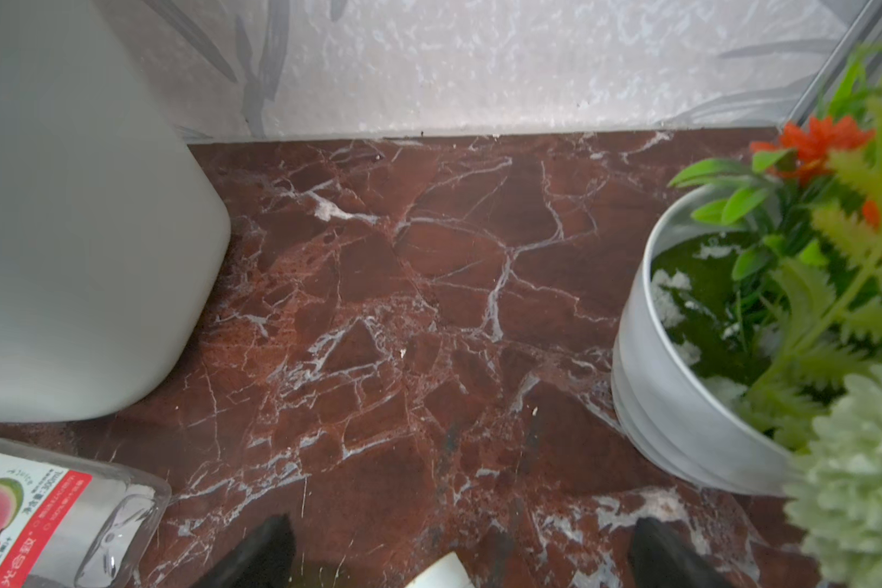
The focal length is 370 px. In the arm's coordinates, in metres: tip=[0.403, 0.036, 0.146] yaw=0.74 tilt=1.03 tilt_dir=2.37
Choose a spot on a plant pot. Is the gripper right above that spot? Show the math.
Plant pot: pixel (659, 391)
Where the gripper would land: (473, 554)
Offset right in the image ≈ 0.082 m
Offset up in the image ≈ 0.050 m
Image right, in the arm's axes = (cos(yaw), sin(yaw)) = (cos(0.74), sin(0.74)) = (0.738, 0.674)
Image up, in the arm's axes = (-sin(yaw), cos(yaw)) = (-0.674, 0.738)
Move = offset right × image right + offset up × image up = 0.082 × (0.738, 0.674) + 0.050 × (-0.674, 0.738) = (0.027, 0.092) m
Target = tip + move = (0.403, 0.036) + (0.027, 0.092) = (0.430, 0.128) m
Length of the move = √(0.027² + 0.092²) = 0.096 m
Lined up (within 0.02 m)? 0.096 ≥ 0.02, so no
